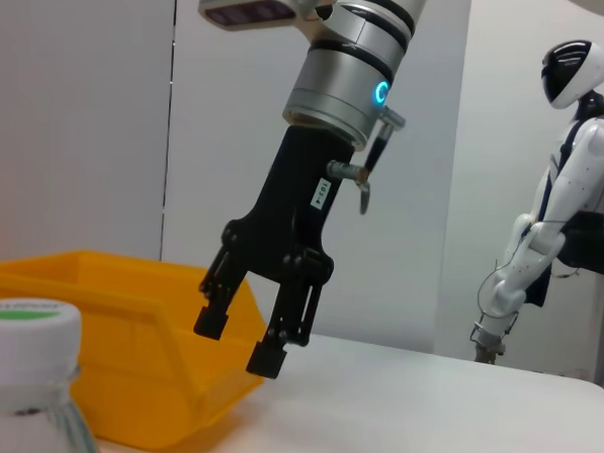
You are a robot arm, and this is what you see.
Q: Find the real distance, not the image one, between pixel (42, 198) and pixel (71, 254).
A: Roughly 103 mm.
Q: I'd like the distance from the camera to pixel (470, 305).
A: 2556 mm or so.
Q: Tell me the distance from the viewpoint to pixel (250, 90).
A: Pixel (250, 90) sits about 849 mm away.
